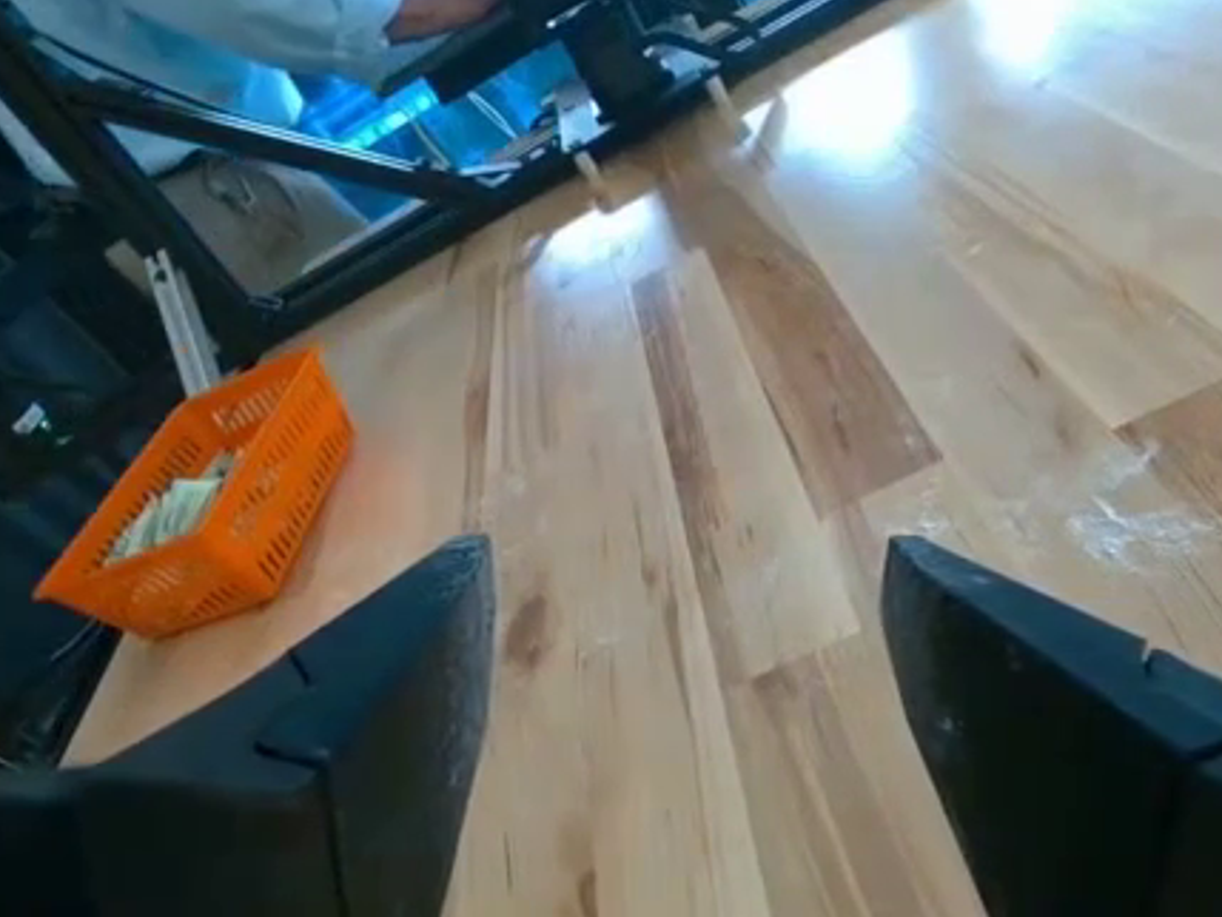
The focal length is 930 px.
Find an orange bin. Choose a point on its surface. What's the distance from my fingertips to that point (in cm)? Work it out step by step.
Where the fingertips would meet: pixel (700, 570), depth: about 10.9 cm
Orange bin: pixel (272, 420), depth: about 46.6 cm
Forward = object depth - fingertip depth = 46.6 - 10.9 = 35.7 cm
Right of the fingertips: about -18.2 cm
Down from the fingertips: about -1.5 cm
Distance = sqrt(forward^2 + right^2 + down^2) = sqrt(35.7^2 + (-18.2)^2 + (-1.5)^2) = 40.1 cm
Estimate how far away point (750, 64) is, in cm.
69.6
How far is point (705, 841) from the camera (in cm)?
23.1
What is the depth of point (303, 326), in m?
0.754
